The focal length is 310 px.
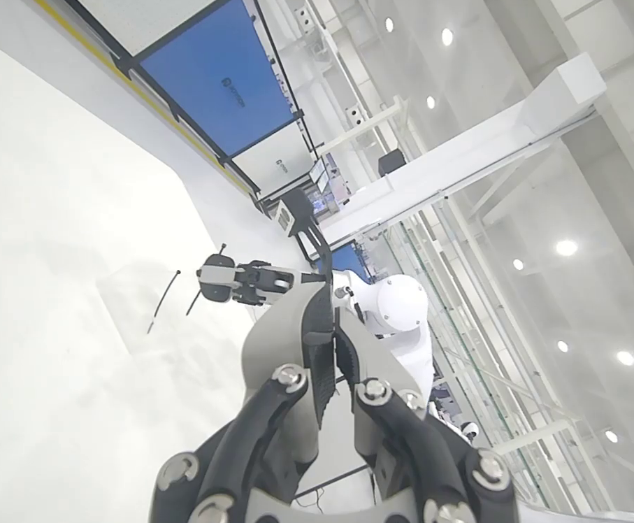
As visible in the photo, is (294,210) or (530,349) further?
(530,349)

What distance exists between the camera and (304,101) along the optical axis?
13.385 ft

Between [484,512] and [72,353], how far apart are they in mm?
347

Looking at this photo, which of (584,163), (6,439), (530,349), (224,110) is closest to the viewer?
(6,439)

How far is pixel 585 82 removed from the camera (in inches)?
98.99

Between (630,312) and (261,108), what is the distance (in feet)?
12.30

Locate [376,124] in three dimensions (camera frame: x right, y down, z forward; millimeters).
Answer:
(719, -1575, 3825)

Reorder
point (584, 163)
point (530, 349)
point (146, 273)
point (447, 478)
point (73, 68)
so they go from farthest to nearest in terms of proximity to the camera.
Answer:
point (530, 349) → point (584, 163) → point (73, 68) → point (146, 273) → point (447, 478)

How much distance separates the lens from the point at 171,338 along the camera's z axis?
415 mm

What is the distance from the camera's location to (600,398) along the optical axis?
329.2 centimetres

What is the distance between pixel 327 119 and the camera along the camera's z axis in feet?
13.27

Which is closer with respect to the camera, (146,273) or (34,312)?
(34,312)

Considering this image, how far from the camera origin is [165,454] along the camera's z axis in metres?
0.32

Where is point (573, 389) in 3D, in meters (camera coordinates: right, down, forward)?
(3.140, 1.584, 3.543)

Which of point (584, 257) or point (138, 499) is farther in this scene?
point (584, 257)

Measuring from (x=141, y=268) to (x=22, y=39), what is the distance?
124.2cm

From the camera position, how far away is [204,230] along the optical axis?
2.138 ft

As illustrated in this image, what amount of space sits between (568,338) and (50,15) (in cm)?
485.0

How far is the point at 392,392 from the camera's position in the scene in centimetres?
8.2

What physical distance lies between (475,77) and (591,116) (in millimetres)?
1184

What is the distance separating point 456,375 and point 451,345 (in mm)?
408

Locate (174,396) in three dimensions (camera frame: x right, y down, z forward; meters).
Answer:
(-0.171, 0.166, 0.366)

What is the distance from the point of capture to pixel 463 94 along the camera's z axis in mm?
3634
